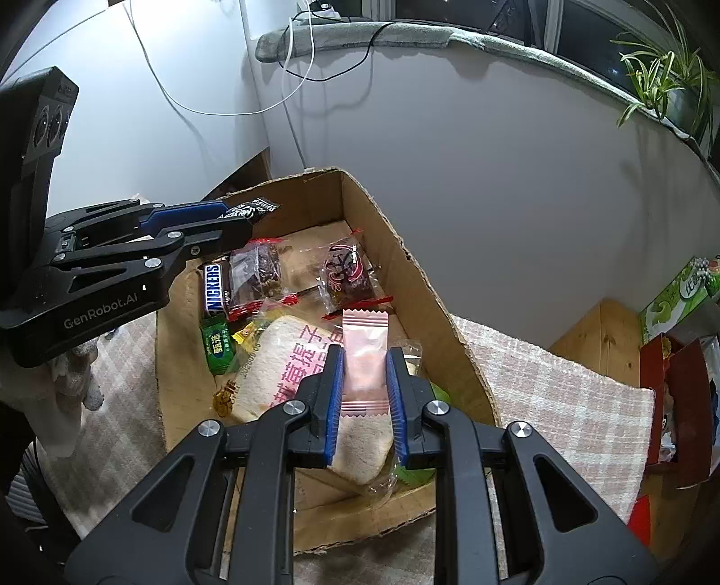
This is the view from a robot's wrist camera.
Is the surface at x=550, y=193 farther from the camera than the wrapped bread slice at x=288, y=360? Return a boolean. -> true
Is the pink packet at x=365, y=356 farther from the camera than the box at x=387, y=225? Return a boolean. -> false
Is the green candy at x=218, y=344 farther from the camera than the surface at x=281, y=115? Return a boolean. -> false
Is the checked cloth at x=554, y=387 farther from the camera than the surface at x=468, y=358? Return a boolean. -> true
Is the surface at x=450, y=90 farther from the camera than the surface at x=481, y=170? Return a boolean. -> false
